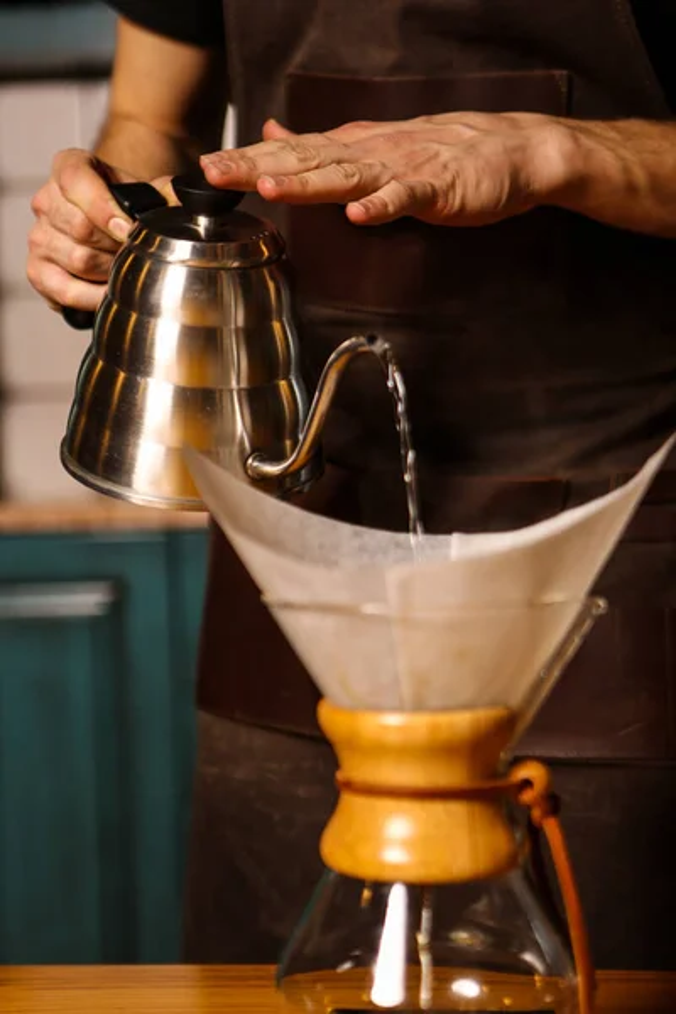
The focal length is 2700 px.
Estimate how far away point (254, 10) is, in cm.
176.0
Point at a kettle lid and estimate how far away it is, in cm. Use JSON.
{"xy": [207, 228], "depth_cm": 142.8}
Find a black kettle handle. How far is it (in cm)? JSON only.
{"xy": [134, 210], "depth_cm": 150.5}
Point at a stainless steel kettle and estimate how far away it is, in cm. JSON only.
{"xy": [196, 357], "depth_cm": 142.8}
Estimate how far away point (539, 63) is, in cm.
172.1
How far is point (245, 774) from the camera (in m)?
1.800
